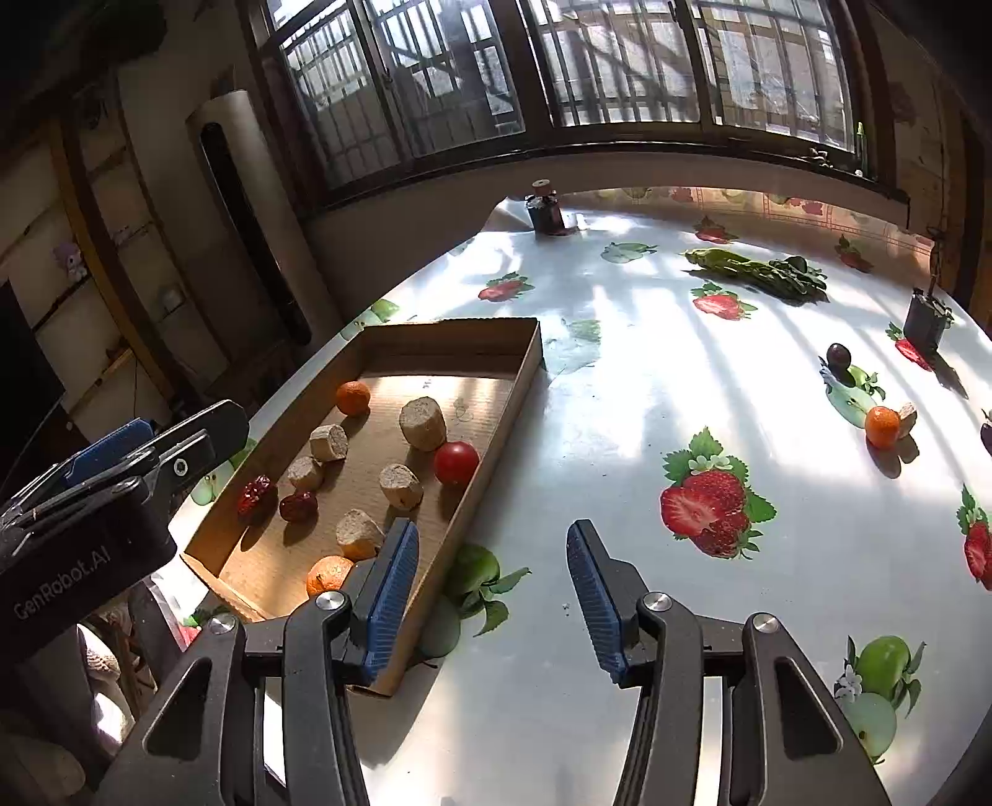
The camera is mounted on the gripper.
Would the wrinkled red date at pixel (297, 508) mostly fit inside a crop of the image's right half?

no

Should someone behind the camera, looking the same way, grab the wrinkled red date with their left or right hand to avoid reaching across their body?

left

